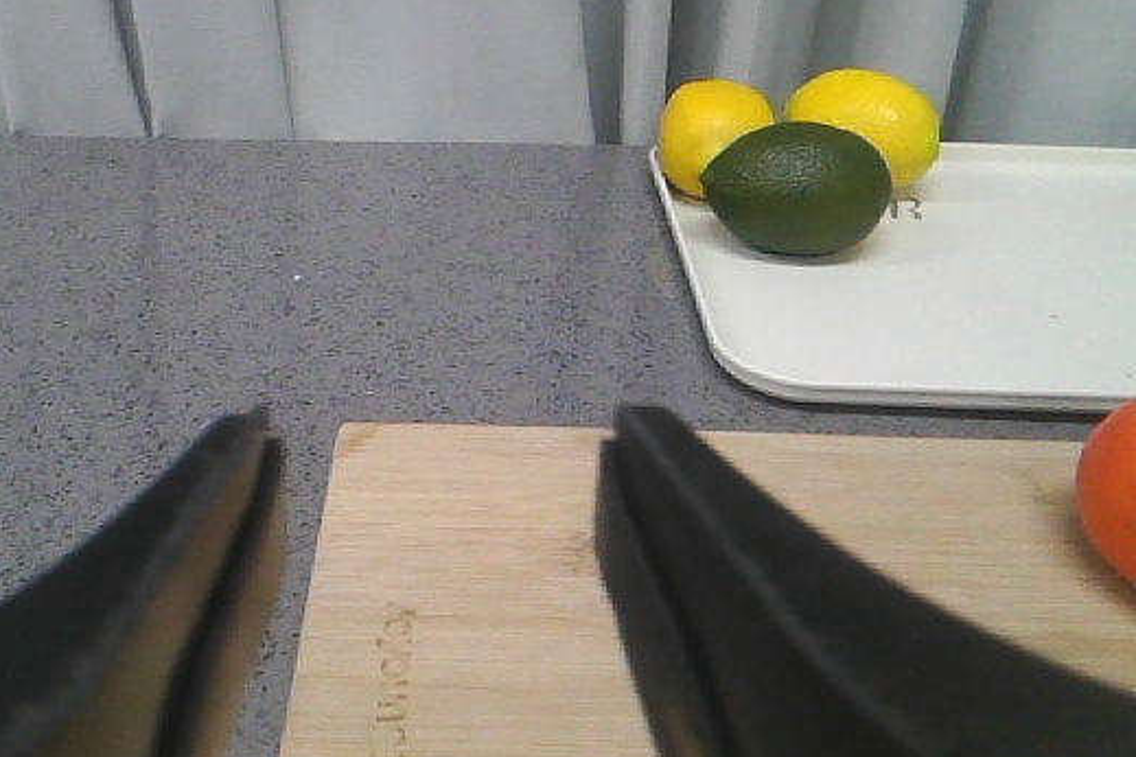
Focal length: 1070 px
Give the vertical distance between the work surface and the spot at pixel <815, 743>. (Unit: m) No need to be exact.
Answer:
0.19 m
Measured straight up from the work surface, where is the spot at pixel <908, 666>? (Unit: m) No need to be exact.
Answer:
0.19 m
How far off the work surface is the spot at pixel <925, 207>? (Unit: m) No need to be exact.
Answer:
0.00 m
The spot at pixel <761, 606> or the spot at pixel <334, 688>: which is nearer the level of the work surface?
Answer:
The spot at pixel <334, 688>
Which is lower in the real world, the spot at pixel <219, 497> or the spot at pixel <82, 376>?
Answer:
The spot at pixel <82, 376>
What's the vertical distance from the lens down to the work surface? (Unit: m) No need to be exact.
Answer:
0.25 m
